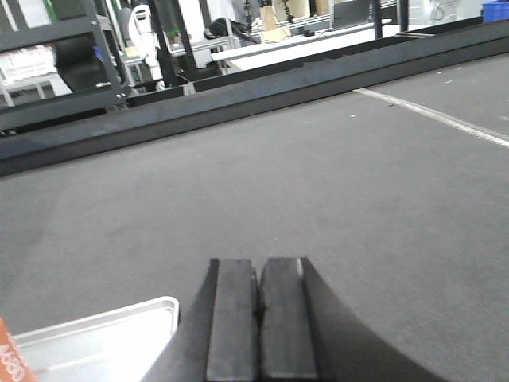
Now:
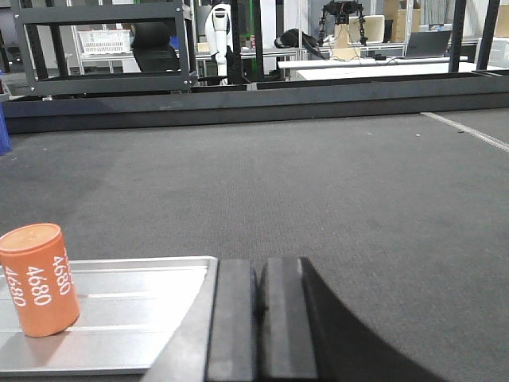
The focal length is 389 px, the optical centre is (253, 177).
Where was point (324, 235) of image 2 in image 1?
[278, 246]
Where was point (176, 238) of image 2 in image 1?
[131, 281]
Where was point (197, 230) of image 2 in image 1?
[152, 267]
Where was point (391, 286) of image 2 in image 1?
[346, 288]
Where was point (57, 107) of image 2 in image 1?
out of view
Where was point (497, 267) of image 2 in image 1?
[439, 246]
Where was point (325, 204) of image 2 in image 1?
[275, 209]
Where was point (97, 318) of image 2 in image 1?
out of view
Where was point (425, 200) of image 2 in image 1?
[367, 186]
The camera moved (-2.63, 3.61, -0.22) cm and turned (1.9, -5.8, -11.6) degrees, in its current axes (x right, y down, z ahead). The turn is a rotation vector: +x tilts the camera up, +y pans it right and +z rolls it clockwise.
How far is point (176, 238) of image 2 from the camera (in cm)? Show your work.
Match in image 1: (131, 281)
Lens distortion: small
Corrected for the turn = (131, 281) rotated by (-1.9, 5.8, 11.6) degrees = (153, 269)
Shift in y = 269 − 238 = 31 px
Pixels from centre = 269 − 177 = 92 px
Depth = (focal length × move down − pixels from centre × move ahead) / shift = (389 × 3.61 − 92 × (-0.22)) / 31 = (1404.29 − (-20.24)) / 31 = 1424.53 / 31 = 46.0 cm
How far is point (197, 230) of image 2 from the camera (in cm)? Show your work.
Match in image 1: (152, 267)
Lens distortion: small
Corrected for the turn = (152, 267) rotated by (-1.9, 5.8, 11.6) degrees = (175, 260)
Shift in y = 260 − 230 = 30 px
Pixels from centre = 260 − 177 = 83 px
Depth = (focal length × move down − pixels from centre × move ahead) / shift = (389 × 3.61 − 83 × (-0.22)) / 30 = (1404.29 − (-18.26)) / 30 = 1422.55 / 30 = 47.4 cm
